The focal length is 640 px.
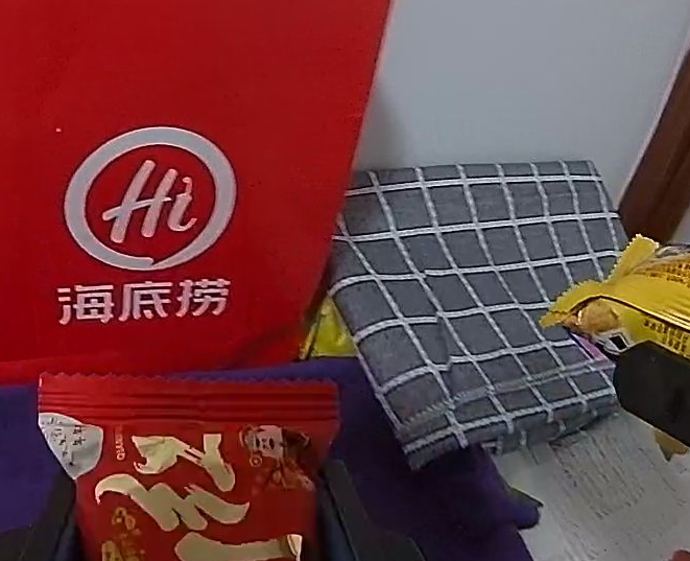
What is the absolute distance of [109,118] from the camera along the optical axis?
10.30 inches

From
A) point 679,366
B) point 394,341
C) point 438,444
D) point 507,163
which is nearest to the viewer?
point 679,366

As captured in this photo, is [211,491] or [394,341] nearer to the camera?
[211,491]

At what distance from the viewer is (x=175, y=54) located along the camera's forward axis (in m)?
0.259

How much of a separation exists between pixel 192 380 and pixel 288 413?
0.057 feet

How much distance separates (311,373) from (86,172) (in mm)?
199

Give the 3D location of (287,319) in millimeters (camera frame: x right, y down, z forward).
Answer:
(-36, 24, 399)

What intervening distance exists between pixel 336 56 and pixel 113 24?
109 mm

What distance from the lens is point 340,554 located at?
88mm

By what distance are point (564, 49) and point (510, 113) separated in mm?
78

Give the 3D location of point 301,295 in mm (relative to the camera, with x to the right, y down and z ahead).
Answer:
(-27, 9, 391)

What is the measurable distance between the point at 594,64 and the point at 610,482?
36.0 cm

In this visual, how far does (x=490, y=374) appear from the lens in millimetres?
425

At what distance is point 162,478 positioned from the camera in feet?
0.299

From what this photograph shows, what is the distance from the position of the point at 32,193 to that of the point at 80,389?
203 millimetres

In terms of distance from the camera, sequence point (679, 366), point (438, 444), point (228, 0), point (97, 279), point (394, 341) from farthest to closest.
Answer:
1. point (394, 341)
2. point (438, 444)
3. point (97, 279)
4. point (228, 0)
5. point (679, 366)

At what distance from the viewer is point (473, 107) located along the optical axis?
0.516 m

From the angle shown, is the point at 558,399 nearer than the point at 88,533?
No

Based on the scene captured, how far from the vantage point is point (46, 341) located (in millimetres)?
327

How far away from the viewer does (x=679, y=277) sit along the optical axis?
151 millimetres

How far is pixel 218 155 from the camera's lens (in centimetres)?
30.0

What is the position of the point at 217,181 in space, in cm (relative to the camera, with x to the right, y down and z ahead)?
(-6.1, -4.9, 30.8)

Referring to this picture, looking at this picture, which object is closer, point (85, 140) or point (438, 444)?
point (85, 140)
